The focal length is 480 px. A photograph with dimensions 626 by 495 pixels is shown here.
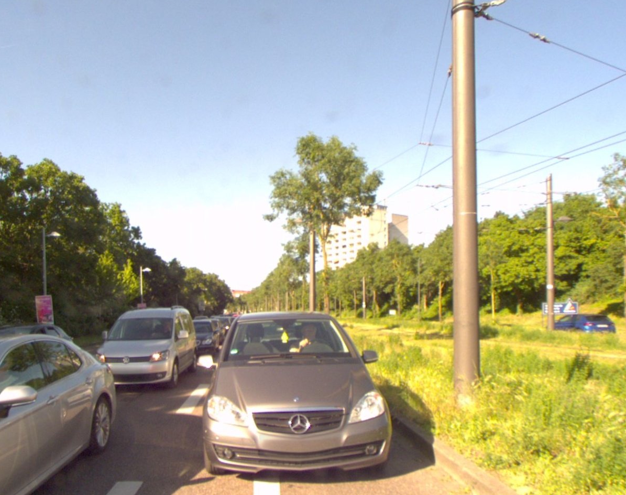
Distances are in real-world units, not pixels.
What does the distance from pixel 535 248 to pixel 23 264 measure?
46.3 m

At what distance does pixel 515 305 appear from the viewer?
189 ft

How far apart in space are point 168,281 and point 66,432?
5544 cm

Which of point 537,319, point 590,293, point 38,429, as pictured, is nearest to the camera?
point 38,429

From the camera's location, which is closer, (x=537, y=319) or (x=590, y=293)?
(x=590, y=293)

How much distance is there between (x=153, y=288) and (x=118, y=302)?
1383cm

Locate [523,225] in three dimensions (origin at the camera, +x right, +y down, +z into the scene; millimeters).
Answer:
(20966, -1877, 54066)

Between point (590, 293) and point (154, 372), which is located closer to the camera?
point (154, 372)

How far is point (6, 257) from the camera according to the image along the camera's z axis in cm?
2554

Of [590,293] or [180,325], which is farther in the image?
[590,293]

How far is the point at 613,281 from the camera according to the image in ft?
130

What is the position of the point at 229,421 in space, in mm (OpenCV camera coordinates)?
(-765, 1555, 4043)

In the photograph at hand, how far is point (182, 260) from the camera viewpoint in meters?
73.7

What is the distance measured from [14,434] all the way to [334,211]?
16886 mm

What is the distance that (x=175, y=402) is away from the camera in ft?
28.4

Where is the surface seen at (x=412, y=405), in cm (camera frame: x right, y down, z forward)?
(133, 221, 668)

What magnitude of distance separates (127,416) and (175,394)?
7.01 ft

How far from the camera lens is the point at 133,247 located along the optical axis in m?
55.0

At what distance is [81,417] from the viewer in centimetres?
444

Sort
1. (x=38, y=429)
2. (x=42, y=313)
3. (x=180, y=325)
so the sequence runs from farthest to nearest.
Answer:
(x=42, y=313) > (x=180, y=325) > (x=38, y=429)

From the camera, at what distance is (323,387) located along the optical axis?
4.47 metres

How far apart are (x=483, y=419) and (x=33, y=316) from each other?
28.0 metres

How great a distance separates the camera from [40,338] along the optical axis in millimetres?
10166
